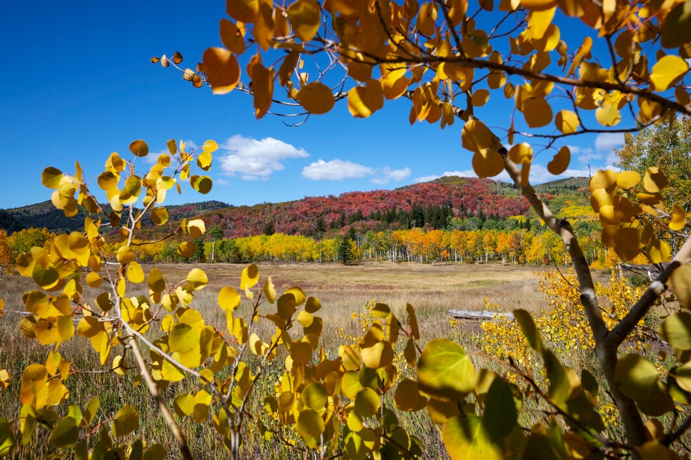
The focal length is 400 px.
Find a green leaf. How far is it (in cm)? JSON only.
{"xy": [499, 410], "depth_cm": 31.8}
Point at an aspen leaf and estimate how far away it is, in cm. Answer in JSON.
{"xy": [261, 85], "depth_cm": 33.2}
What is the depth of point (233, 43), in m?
0.329
